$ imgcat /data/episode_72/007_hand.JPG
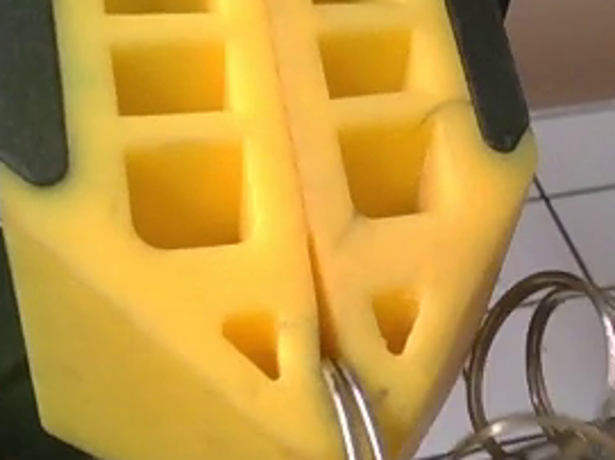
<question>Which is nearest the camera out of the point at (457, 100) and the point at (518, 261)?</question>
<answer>point at (457, 100)</answer>
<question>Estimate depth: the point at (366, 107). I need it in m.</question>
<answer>0.087</answer>
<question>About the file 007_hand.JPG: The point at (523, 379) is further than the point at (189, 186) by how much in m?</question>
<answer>0.425</answer>
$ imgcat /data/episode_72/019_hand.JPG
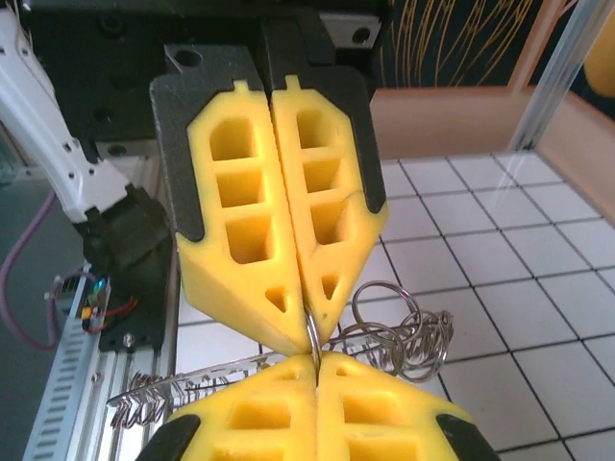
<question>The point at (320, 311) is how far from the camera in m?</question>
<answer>0.088</answer>
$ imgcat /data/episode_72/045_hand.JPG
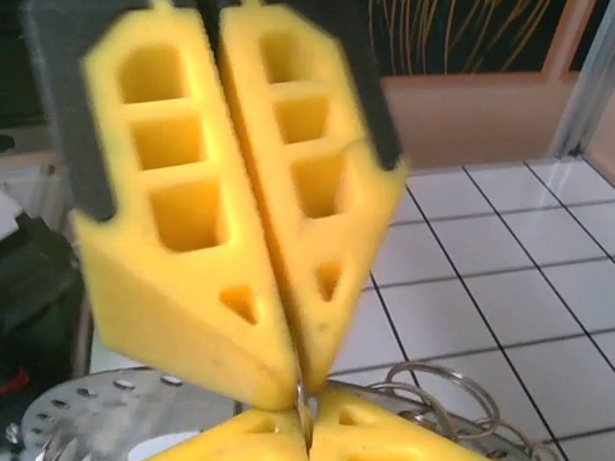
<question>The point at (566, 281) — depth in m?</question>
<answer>0.621</answer>
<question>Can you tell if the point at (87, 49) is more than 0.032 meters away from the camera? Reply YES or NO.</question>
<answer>YES.</answer>
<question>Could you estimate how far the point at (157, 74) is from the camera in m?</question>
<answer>0.086</answer>
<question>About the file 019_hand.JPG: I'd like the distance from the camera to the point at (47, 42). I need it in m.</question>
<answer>0.086</answer>
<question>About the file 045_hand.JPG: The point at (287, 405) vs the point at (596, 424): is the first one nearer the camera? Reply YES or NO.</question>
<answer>YES.</answer>
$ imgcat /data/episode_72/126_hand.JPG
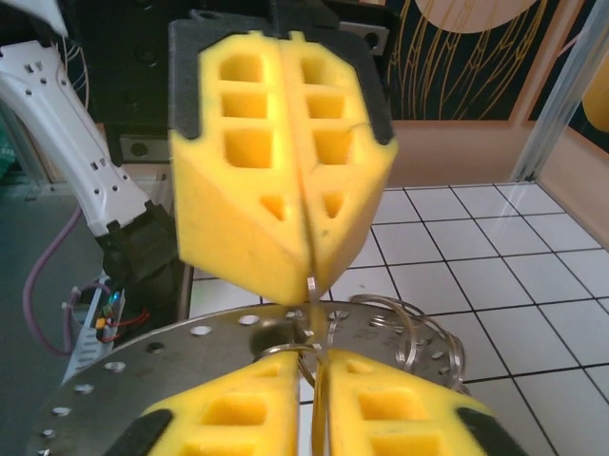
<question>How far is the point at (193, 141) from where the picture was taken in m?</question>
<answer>0.075</answer>
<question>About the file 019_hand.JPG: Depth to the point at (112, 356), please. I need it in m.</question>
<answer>0.434</answer>
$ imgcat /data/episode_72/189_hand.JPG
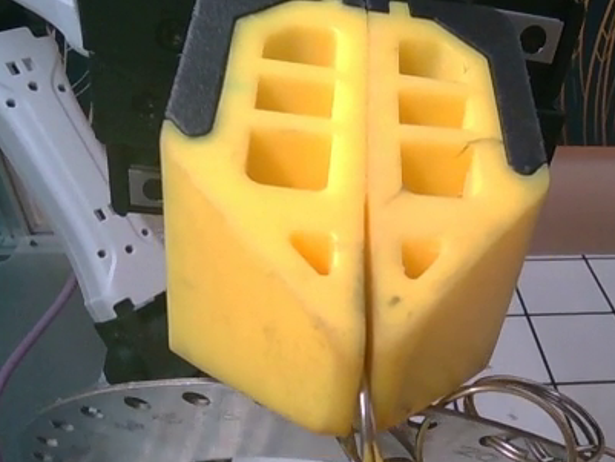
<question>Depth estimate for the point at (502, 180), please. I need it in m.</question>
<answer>0.078</answer>
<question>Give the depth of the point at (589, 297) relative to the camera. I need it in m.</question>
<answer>0.653</answer>
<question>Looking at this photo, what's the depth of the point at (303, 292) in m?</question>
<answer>0.065</answer>
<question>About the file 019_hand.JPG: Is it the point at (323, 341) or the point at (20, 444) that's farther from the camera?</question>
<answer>point at (20, 444)</answer>
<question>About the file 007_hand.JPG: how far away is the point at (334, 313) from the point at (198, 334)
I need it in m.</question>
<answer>0.012</answer>
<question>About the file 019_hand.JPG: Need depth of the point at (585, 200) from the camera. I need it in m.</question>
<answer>0.679</answer>
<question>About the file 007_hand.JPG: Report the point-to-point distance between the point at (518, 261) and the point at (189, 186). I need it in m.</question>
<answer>0.526</answer>
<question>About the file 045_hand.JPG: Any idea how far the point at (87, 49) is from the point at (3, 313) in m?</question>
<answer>0.386</answer>
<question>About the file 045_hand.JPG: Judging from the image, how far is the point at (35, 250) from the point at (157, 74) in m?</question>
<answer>0.386</answer>
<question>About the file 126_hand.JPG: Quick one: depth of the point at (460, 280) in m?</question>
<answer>0.581</answer>
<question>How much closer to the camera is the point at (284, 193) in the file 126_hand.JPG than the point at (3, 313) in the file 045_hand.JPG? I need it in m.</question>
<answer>0.324</answer>
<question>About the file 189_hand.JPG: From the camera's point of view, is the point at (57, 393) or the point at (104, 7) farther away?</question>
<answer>point at (57, 393)</answer>
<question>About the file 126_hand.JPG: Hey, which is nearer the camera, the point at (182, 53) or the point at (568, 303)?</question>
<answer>point at (182, 53)</answer>
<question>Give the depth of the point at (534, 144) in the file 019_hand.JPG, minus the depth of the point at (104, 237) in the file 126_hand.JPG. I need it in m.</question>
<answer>0.422</answer>
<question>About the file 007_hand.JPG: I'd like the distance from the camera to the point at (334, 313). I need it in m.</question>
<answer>0.078</answer>
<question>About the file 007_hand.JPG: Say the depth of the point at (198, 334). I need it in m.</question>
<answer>0.075</answer>
